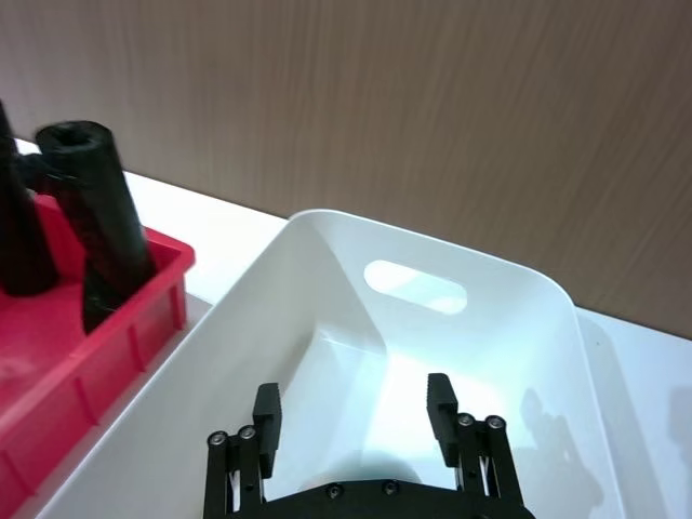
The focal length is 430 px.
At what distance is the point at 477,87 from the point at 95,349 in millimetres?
355

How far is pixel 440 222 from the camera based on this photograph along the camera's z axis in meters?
0.46

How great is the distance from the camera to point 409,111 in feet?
1.32

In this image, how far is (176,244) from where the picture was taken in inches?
12.79

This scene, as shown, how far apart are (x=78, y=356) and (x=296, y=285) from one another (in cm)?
14.7

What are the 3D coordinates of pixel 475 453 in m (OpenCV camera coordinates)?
(0.041, 0.060, 0.131)

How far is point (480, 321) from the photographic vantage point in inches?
12.53

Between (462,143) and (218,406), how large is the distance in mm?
322

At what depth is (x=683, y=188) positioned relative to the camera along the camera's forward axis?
1.213ft

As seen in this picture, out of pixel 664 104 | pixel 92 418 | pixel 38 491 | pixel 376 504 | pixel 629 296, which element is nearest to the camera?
pixel 376 504

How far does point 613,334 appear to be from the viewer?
0.44 metres

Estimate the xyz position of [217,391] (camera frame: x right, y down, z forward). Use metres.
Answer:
(-0.057, 0.060, 0.194)

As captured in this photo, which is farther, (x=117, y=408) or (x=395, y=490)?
(x=117, y=408)

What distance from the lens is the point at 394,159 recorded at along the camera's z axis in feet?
1.42

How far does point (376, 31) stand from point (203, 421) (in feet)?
1.12

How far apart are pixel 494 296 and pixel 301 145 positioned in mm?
260

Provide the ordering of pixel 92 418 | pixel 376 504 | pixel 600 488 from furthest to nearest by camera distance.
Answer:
pixel 92 418
pixel 600 488
pixel 376 504

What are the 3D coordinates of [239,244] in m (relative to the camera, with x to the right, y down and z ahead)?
(-0.112, -0.016, 0.458)

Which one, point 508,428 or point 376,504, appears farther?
point 508,428

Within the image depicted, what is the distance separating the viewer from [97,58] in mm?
464

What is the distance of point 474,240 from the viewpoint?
18.02 inches

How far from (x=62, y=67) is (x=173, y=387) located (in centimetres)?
48.8

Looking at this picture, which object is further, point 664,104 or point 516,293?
point 664,104
